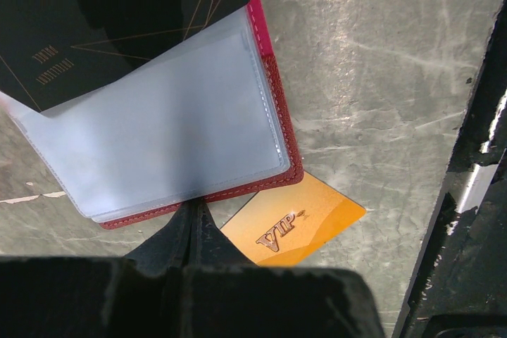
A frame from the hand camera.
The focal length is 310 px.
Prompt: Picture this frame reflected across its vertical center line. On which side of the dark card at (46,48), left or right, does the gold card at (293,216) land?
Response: left

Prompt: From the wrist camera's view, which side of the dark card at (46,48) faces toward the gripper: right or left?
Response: right

